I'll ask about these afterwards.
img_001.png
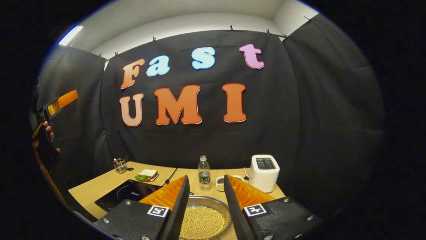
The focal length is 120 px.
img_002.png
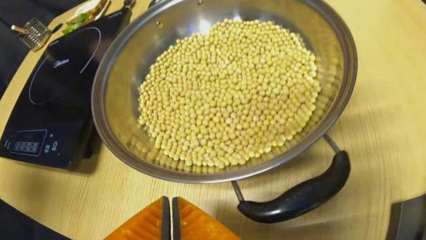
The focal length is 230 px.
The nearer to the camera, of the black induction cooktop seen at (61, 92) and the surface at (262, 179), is the surface at (262, 179).
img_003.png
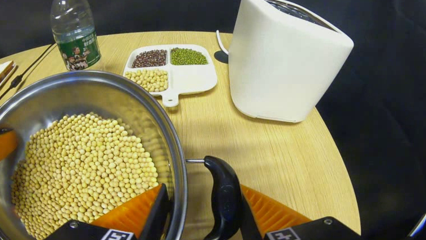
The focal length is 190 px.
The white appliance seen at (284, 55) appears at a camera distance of 15.7 cm.
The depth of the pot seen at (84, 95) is 16.8 cm.
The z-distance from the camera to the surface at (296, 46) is 14.7 cm.
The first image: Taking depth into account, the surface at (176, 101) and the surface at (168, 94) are 9.1 cm apart.
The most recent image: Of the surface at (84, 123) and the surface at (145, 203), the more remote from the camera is the surface at (84, 123).
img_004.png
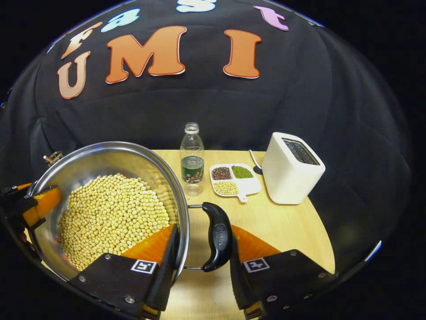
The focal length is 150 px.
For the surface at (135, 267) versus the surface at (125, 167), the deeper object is the surface at (125, 167).
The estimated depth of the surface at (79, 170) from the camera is 15.4 cm.
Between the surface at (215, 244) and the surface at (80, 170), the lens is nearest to the surface at (215, 244).
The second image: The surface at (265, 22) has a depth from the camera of 25.9 cm.
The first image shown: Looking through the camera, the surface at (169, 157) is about 87.0 cm away.
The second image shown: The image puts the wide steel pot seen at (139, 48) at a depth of 28.0 cm.
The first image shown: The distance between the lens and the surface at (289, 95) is 79.1 cm.
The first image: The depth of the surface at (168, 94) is 85.4 cm.
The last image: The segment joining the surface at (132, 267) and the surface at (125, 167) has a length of 16.8 cm.
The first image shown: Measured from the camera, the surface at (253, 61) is 81.5 cm away.
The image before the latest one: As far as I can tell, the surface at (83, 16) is 14.6 cm from the camera.
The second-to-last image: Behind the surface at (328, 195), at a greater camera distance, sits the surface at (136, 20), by 28.7 cm.
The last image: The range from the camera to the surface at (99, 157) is 16.9 cm.
